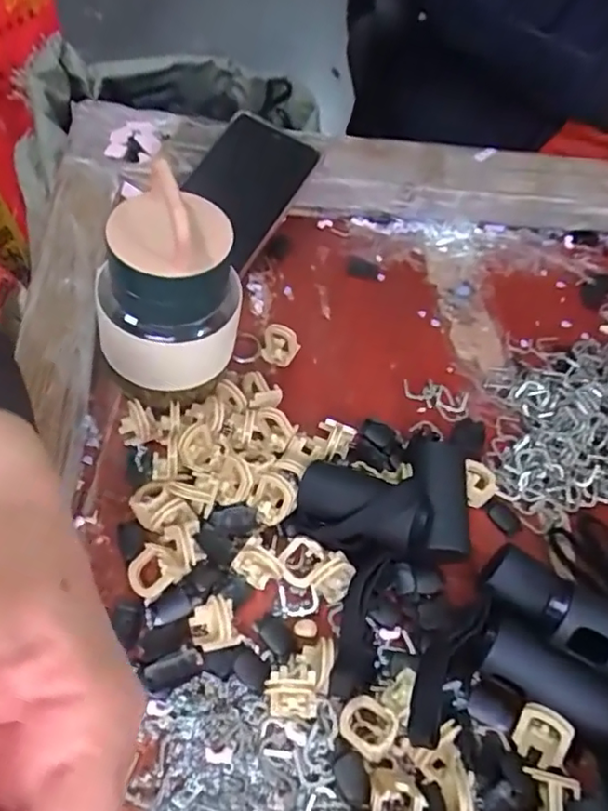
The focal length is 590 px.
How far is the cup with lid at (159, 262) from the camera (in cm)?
31.0
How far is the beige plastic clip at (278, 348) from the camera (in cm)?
38.3
